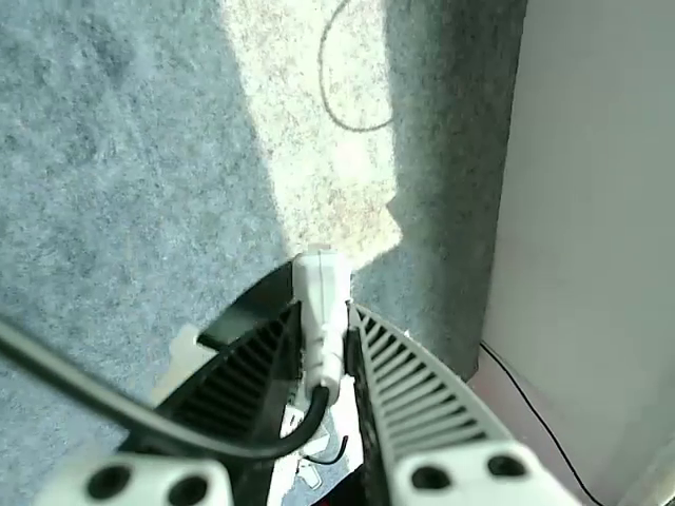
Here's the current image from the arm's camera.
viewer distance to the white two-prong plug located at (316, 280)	125 millimeters
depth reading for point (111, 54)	219 millimeters
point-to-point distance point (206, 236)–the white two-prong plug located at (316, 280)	193 millimeters
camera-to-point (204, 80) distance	251 millimeters
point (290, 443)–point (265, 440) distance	5 millimeters
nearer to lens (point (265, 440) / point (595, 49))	point (265, 440)
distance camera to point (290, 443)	87 millimeters
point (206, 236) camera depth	301 millimeters
